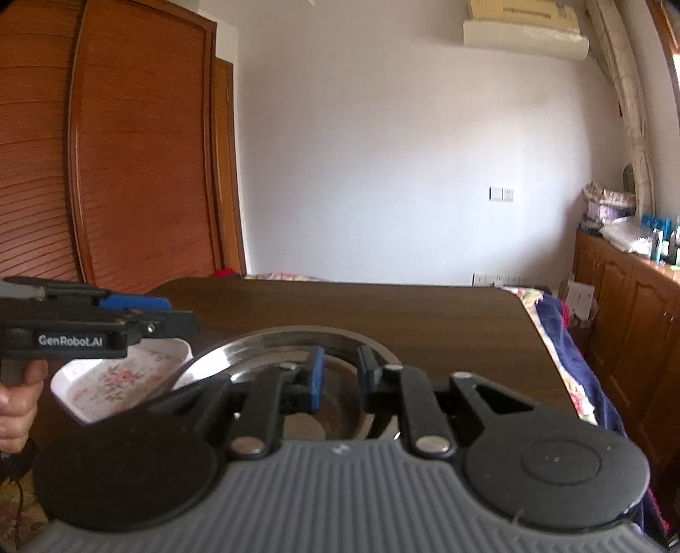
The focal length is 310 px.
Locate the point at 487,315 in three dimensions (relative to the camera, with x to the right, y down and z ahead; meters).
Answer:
(0.178, 0.045, 0.356)

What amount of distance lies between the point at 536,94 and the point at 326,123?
1.416 meters

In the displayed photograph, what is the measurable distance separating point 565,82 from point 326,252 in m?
2.076

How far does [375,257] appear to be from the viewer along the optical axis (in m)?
2.114

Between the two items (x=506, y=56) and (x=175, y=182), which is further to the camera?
(x=506, y=56)

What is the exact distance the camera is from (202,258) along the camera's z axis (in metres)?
1.253

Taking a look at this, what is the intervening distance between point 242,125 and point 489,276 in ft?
6.838

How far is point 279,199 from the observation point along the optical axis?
2.205 meters

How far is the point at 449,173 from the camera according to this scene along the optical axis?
1.791 m

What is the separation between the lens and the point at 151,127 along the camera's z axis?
0.877m

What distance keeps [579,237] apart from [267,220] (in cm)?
218.9

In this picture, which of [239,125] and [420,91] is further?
[239,125]

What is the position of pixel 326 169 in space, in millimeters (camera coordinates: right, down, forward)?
(-107, -735, 2029)

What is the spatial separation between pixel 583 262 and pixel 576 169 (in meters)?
0.594

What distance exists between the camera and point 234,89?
2.011 m

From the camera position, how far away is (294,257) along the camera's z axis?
2309 millimetres

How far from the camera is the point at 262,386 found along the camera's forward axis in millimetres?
80

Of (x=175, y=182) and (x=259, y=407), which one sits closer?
(x=259, y=407)

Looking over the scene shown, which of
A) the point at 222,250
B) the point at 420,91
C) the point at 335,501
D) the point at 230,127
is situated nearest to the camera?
the point at 335,501

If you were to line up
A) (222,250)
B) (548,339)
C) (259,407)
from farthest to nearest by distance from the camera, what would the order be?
(222,250), (548,339), (259,407)

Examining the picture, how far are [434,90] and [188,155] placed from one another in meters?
1.482

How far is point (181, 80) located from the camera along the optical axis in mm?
954

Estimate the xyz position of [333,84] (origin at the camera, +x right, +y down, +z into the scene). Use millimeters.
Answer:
(-62, -1309, 1818)
